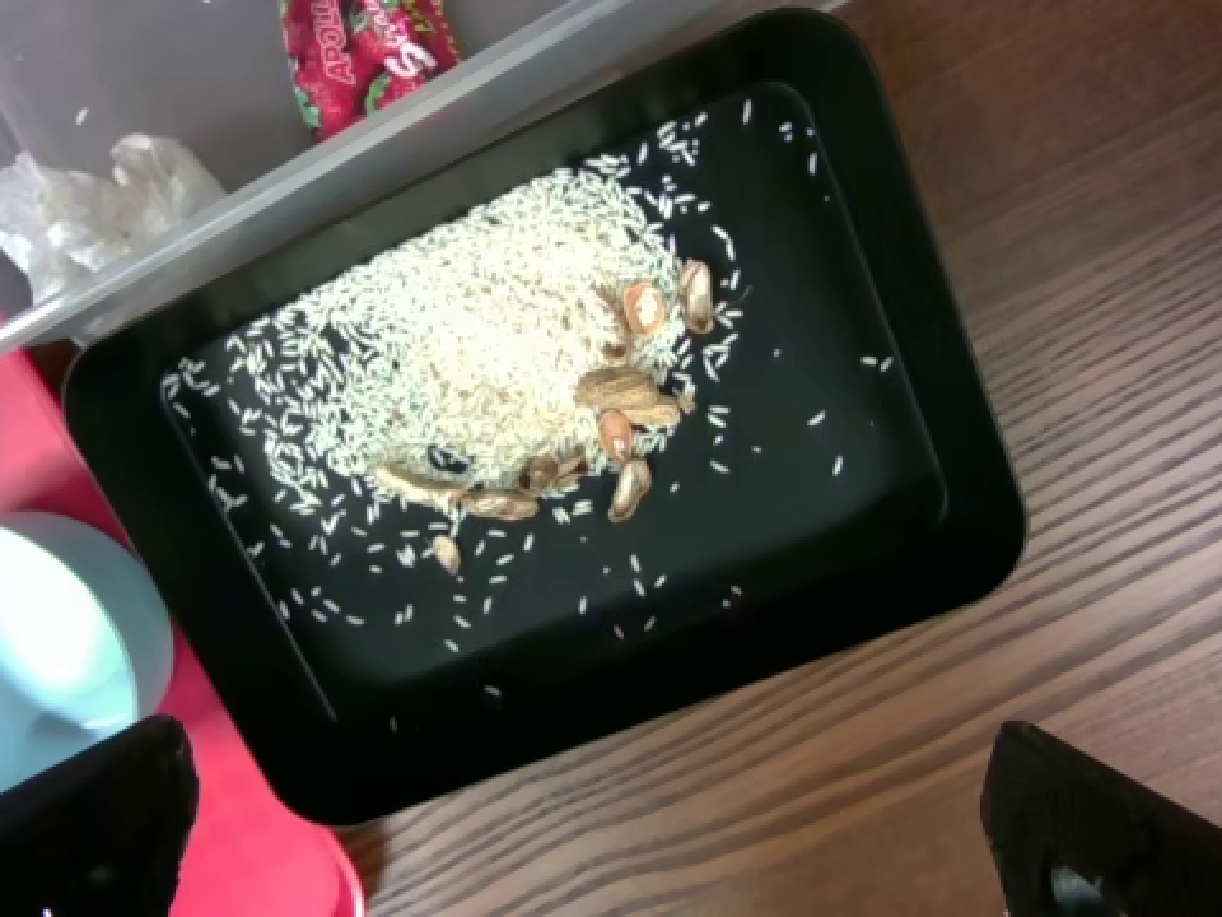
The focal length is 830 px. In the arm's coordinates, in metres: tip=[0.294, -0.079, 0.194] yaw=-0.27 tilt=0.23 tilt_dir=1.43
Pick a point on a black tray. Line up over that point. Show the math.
Black tray: pixel (813, 559)
Going straight down, the gripper lands at: (608, 443)
Gap right in the image ≈ 0.075 m
Gap up in the image ≈ -0.043 m
Image right, in the arm's axes = (cos(yaw), sin(yaw)) = (cos(-0.27), sin(-0.27)) = (0.964, -0.267)
Image up, in the arm's axes = (-sin(yaw), cos(yaw)) = (0.267, 0.964)
Move = gap right · image right + gap up · image up = 0.075 · (0.964, -0.267) + (-0.043) · (0.267, 0.964) = (0.061, -0.061) m
Target = tip + move = (0.294, -0.079) + (0.061, -0.061) = (0.355, -0.140) m
Distance to move = √(0.061² + (-0.061)²) = 0.086 m
Lined up already (within 0.02 m)? 0.086 ≥ 0.02, so no
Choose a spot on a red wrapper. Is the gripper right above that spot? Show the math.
Red wrapper: pixel (367, 47)
Going straight down, the gripper lands at: (608, 443)
Gap right in the image ≈ -0.077 m
Gap up in the image ≈ 0.127 m
Image right, in the arm's axes = (cos(yaw), sin(yaw)) = (cos(-0.27), sin(-0.27)) = (0.964, -0.267)
Image up, in the arm's axes = (-sin(yaw), cos(yaw)) = (0.267, 0.964)
Move = gap right · image right + gap up · image up = -0.077 · (0.964, -0.267) + 0.127 · (0.267, 0.964) = (-0.040, 0.143) m
Target = tip + move = (0.294, -0.079) + (-0.040, 0.143) = (0.254, 0.064) m
Distance to move = √((-0.040)² + 0.143²) = 0.148 m
Lined up (within 0.02 m)? 0.148 ≥ 0.02, so no
